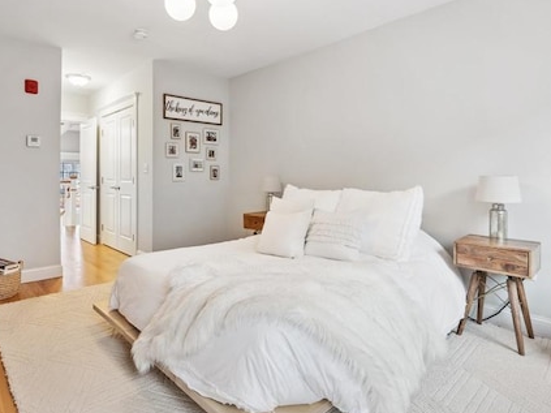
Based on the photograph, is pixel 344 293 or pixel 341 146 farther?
pixel 341 146

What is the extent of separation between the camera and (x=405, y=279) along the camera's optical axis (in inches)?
87.0

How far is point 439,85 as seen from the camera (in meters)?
3.03

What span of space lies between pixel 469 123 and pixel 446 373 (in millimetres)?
1811

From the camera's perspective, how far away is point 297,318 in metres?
1.52

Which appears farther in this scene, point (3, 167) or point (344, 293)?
point (3, 167)

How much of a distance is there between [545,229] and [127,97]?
14.8ft

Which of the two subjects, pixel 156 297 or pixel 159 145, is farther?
pixel 159 145

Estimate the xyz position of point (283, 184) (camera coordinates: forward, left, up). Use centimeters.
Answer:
(431, -7, 28)

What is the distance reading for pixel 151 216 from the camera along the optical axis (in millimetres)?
4176

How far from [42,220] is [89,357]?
6.78ft

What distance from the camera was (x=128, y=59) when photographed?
3.93m

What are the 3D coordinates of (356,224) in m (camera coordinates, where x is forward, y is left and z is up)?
(2.54, -0.53, -0.11)

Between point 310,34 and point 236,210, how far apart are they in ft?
7.98

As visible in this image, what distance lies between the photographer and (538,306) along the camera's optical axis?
277 cm

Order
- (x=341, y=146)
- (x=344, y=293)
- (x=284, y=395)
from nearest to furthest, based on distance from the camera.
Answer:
(x=284, y=395) → (x=344, y=293) → (x=341, y=146)

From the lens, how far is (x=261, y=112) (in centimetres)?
449

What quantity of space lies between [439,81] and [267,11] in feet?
5.01

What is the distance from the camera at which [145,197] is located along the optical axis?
169 inches

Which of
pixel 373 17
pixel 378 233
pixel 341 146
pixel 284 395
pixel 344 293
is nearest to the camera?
pixel 284 395

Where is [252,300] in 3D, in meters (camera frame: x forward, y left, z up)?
(1.60, 0.11, -0.40)

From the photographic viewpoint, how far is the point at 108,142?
5148 millimetres

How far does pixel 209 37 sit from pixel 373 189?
2.19 m
